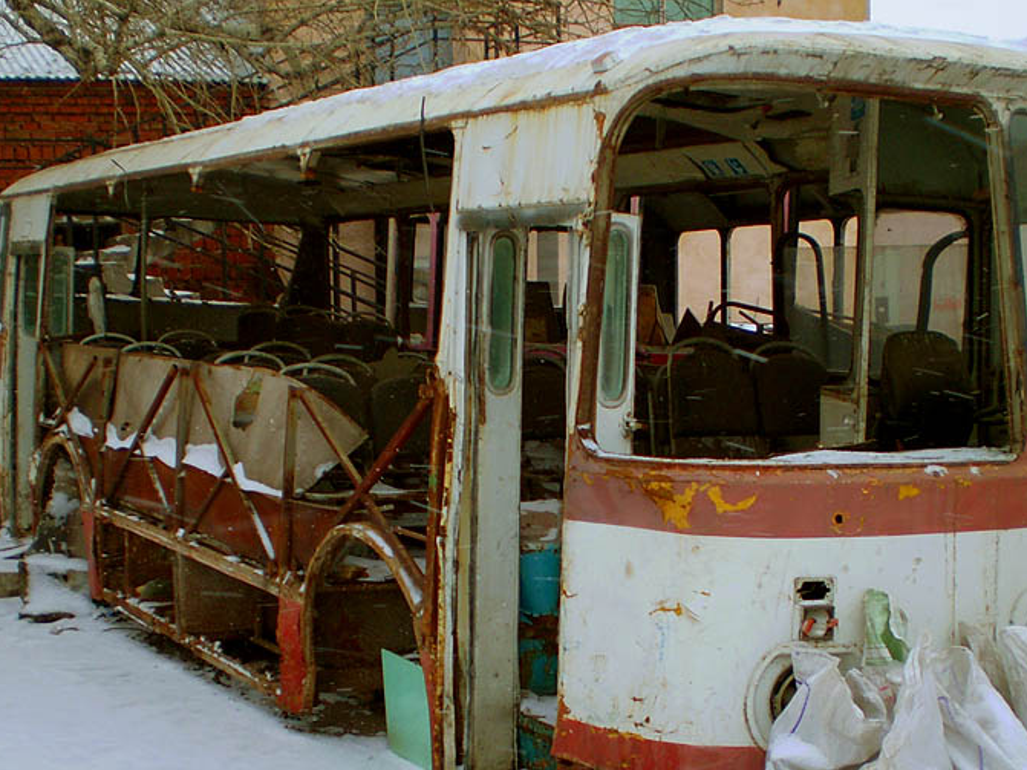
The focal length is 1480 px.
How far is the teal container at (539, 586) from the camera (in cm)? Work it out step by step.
Endpoints: (539, 548), (539, 617)
Real size ≈ 23.2 cm
Apparent size = 617 − 548 = 69 px
Depth = focal length × real size / apparent size = 1480 × 23.2 / 69 = 497.6 cm
